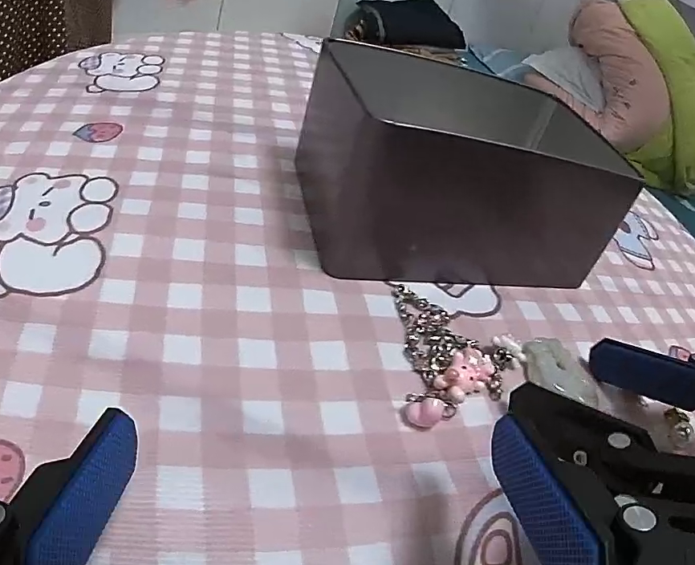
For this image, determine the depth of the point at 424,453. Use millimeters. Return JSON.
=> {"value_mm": 145}
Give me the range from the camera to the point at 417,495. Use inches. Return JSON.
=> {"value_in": 5}
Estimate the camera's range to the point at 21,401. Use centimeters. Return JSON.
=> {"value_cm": 12}
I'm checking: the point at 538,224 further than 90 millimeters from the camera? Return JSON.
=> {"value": true}
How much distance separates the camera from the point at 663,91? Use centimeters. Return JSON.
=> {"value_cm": 114}
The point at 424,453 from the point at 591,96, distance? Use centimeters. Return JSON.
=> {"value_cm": 151}
